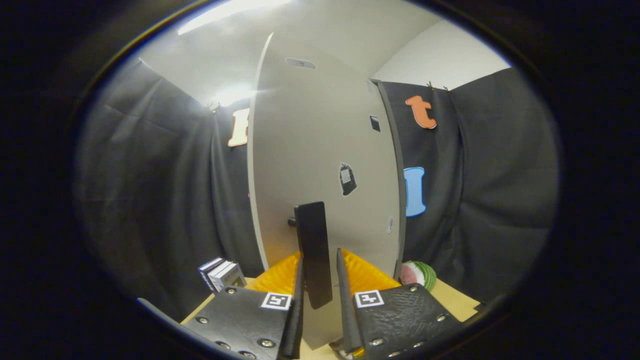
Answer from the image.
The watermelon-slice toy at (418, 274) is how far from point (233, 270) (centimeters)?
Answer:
73.7 cm
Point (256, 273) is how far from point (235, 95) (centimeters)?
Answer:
138.6 cm
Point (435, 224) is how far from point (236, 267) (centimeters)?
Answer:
104.3 cm
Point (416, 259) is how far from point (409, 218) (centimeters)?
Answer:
32.5 cm
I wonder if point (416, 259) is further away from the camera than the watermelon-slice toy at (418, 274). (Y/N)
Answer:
Y
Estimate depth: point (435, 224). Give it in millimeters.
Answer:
769 mm
